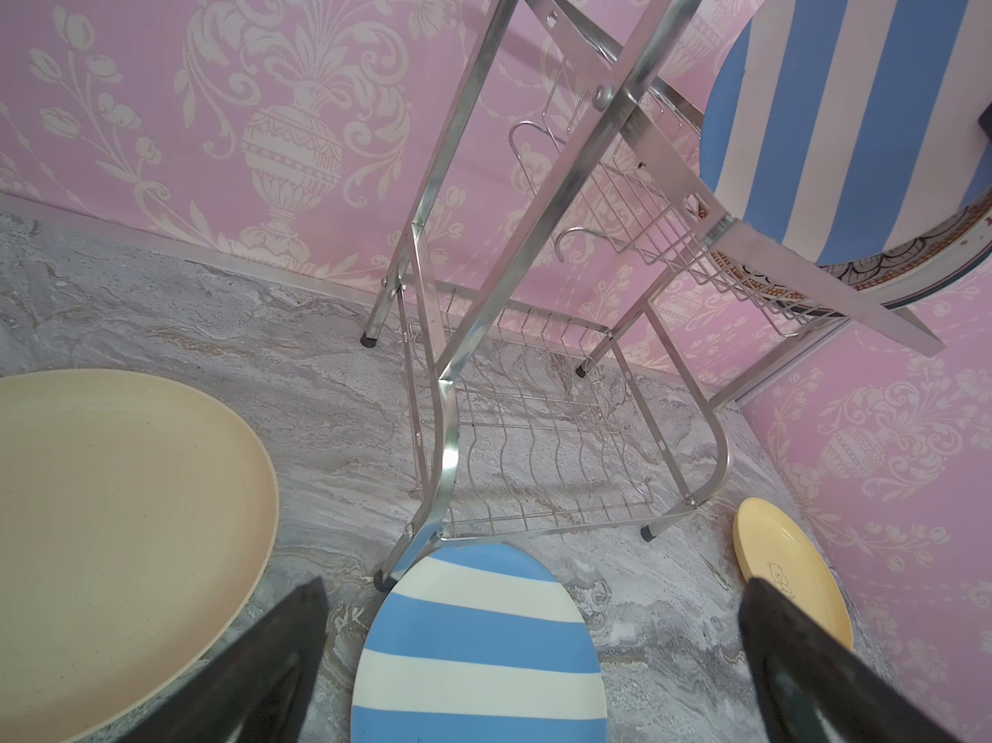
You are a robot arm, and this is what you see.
Please tell me how far I should go up or down in the gripper's frame to center on the striped plate near <477, 668>. In millimetres, please. Roughly is fine. Return JSON. Positive means up. -> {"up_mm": -253}
Would a 200 mm advance of the TCP along its approach vector fall short of the cream plate near <105, 481>? Return JSON. -> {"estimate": false}
How far forward until the jaws are level with the silver dish rack near <540, 452>? In millimetres, please. Roughly is fine. Return JSON. -> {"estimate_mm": 338}
lateral offset of the striped plate near <477, 668> from the gripper fingers? In millimetres, please. Roughly is fine. Return JSON. Count right as positive. -> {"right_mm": -41}
The gripper must shift which way to line up with the silver dish rack near <540, 452>, left or right? Return JSON. -> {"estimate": "right"}
